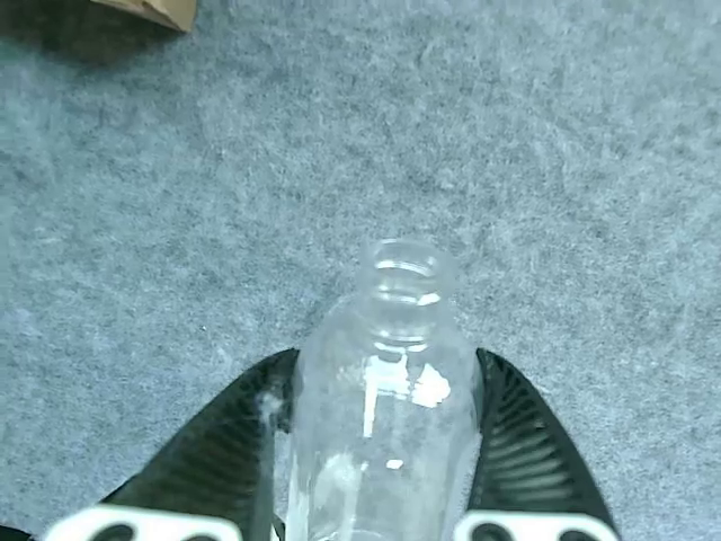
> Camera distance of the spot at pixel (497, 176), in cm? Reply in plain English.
The spot at pixel (497, 176) sits 21.5 cm from the camera.
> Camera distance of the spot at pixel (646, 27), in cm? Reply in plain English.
The spot at pixel (646, 27) sits 20.3 cm from the camera.
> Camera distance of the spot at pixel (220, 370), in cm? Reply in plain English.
The spot at pixel (220, 370) sits 23.0 cm from the camera.
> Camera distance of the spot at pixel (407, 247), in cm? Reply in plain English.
The spot at pixel (407, 247) sits 22.0 cm from the camera.
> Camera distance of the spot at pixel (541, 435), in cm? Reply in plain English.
The spot at pixel (541, 435) sits 9.5 cm from the camera.
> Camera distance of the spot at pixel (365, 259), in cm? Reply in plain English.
The spot at pixel (365, 259) sits 22.0 cm from the camera.
